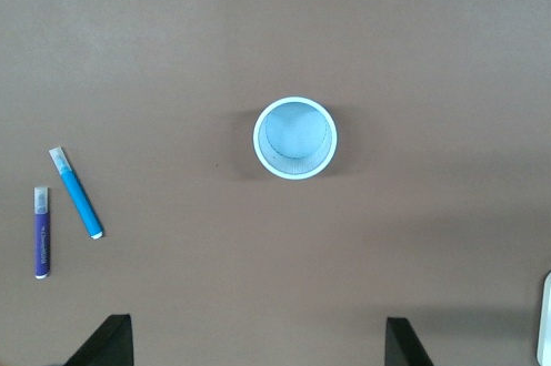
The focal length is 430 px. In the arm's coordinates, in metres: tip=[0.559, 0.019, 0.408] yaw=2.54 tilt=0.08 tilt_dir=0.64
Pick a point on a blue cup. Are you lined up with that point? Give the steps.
Blue cup: at (294, 136)
Where the gripper would land: (287, 169)
Offset right in the image ~ 0.009 m
Offset up in the image ~ 0.029 m
Image right, in the arm's axes = (cos(yaw), sin(yaw)) = (cos(2.54), sin(2.54)) = (-0.824, 0.566)
Image up, in the arm's axes = (-sin(yaw), cos(yaw)) = (-0.566, -0.824)
Move = offset right * image right + offset up * image up = 0.009 * (-0.824, 0.566) + 0.029 * (-0.566, -0.824) = (-0.024, -0.019) m
New position = tip + move = (0.559, 0.019) + (-0.024, -0.019) = (0.535, 0.000) m
Distance to move = sqrt((-0.024)**2 + (-0.019)**2) = 0.031 m
Lined up (within 0.02 m)? 0.031 >= 0.02, so no
